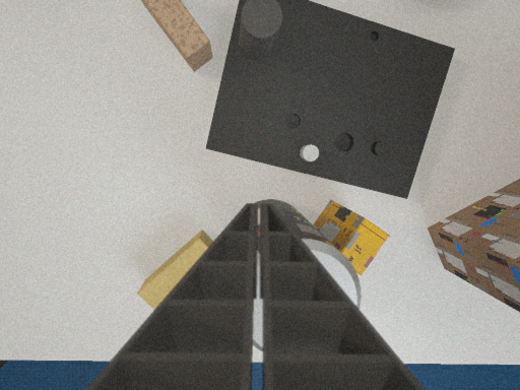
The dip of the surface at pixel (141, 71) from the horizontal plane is 0°.
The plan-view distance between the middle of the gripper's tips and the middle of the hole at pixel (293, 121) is 6.1 centimeters.
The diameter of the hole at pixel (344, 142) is 1.5 centimeters.
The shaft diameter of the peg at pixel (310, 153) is 1.2 centimeters.
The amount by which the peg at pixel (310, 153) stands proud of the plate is 1.0 centimeters.
